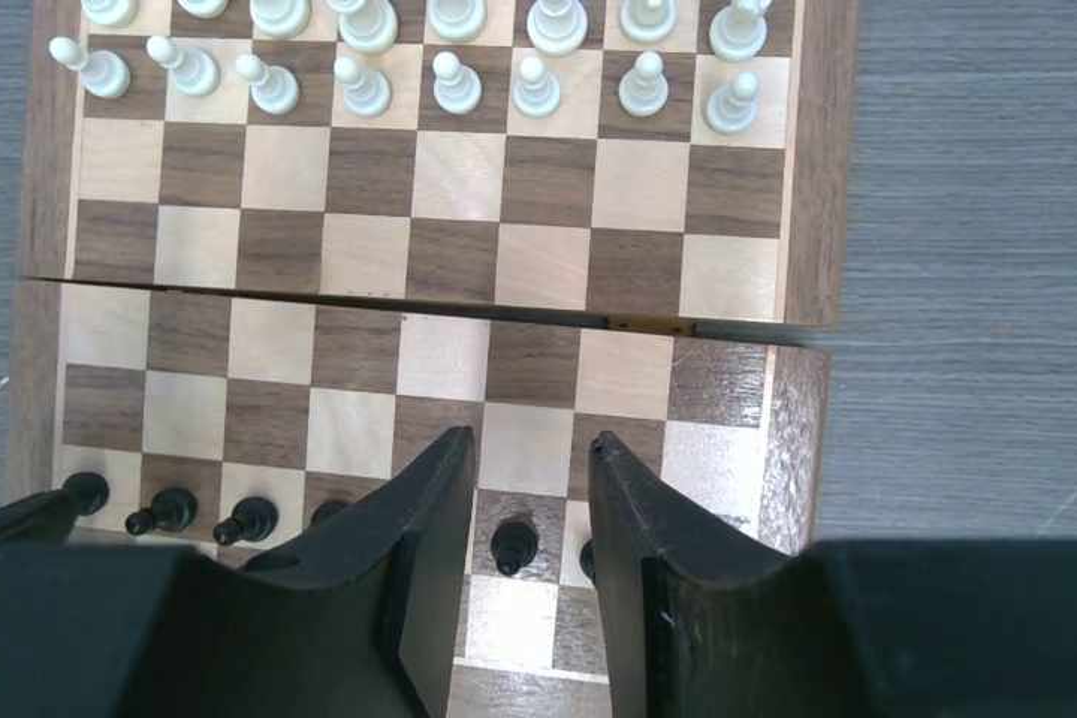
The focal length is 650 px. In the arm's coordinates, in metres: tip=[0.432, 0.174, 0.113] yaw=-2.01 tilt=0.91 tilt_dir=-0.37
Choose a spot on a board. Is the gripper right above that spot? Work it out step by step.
Board: pixel (593, 210)
Going straight down, the gripper lands at: (547, 428)
Offset right in the picture ≈ 0.016 m
Offset up in the picture ≈ 0.073 m
Picture right, in the arm's axes = (cos(yaw), sin(yaw)) = (cos(-2.01), sin(-2.01)) = (-0.425, -0.905)
Picture up, in the arm's axes = (-sin(yaw), cos(yaw)) = (0.905, -0.425)
Move = offset right × picture right + offset up × picture up = 0.016 × (-0.425, -0.905) + 0.073 × (0.905, -0.425) = (0.059, -0.046) m
Goal = tip + move = (0.432, 0.174) + (0.059, -0.046) = (0.491, 0.128) m
Length of the move = √(0.059² + (-0.046)²) = 0.075 m
Lined up (within 0.02 m)? 0.075 ≥ 0.02, so no
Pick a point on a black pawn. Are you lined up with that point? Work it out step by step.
Black pawn: pixel (250, 524)
Going straight down, the gripper lands at: (547, 428)
Offset right in the picture ≈ -0.101 m
Offset up in the picture ≈ -0.033 m
Picture right, in the arm's axes = (cos(yaw), sin(yaw)) = (cos(-2.01), sin(-2.01)) = (-0.425, -0.905)
Picture up, in the arm's axes = (-sin(yaw), cos(yaw)) = (0.905, -0.425)
Move = offset right × picture right + offset up × picture up = -0.101 × (-0.425, -0.905) + (-0.033) × (0.905, -0.425) = (0.013, 0.105) m
Goal = tip + move = (0.432, 0.174) + (0.013, 0.105) = (0.445, 0.279) m
Length of the move = √(0.013² + 0.105²) = 0.106 m
Lined up (within 0.02 m)? 0.106 ≥ 0.02, so no
